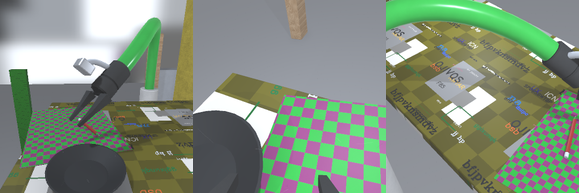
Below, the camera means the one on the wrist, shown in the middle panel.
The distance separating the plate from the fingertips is 4.8 inches.
